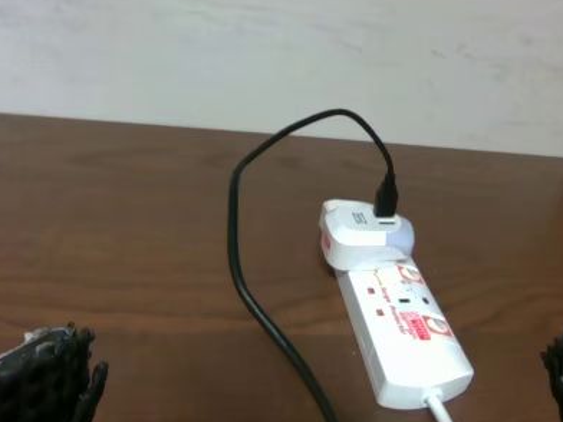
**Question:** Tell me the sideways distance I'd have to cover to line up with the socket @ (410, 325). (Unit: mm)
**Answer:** Something like 65 mm right.

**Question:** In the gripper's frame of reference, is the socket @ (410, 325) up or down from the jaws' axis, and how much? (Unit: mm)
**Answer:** Go 135 mm down.

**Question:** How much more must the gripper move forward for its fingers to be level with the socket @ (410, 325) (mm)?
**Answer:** 179 mm ahead.

